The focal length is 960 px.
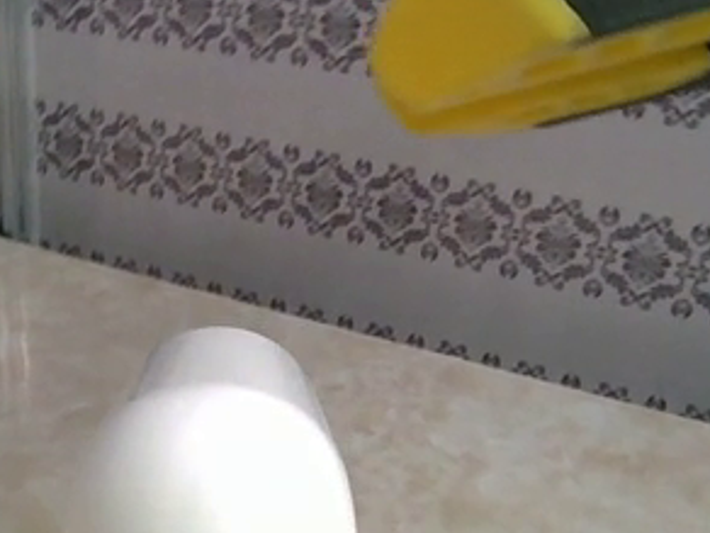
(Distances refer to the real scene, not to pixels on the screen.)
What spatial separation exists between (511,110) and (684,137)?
0.495m

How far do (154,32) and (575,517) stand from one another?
47.4 cm

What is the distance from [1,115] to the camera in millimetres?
801

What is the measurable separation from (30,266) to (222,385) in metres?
0.721

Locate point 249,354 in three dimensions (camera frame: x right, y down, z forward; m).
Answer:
(-0.009, 0.007, 0.081)

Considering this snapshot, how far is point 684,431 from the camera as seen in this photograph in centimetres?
63.6

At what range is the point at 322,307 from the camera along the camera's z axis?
31.13 inches

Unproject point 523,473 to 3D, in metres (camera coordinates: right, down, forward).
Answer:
(0.096, 0.120, 0.576)

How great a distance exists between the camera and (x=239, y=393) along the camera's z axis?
0.069m

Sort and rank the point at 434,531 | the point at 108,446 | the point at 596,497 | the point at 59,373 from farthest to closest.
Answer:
the point at 59,373 > the point at 596,497 > the point at 434,531 > the point at 108,446

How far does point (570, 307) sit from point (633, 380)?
0.228 feet

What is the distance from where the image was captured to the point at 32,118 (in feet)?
2.677

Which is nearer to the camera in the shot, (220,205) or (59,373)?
(59,373)

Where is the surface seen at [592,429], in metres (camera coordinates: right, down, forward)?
(0.145, 0.102, 0.626)

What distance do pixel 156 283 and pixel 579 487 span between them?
0.349 meters

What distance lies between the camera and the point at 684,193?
0.667 metres

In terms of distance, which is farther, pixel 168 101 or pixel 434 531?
pixel 168 101

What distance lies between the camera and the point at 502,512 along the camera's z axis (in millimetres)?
540

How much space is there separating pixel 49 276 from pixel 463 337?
327 millimetres

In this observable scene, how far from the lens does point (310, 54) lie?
71.5cm

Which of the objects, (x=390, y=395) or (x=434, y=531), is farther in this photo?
(x=390, y=395)

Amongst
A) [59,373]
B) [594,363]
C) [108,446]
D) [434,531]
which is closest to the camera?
[108,446]

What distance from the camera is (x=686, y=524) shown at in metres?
0.549
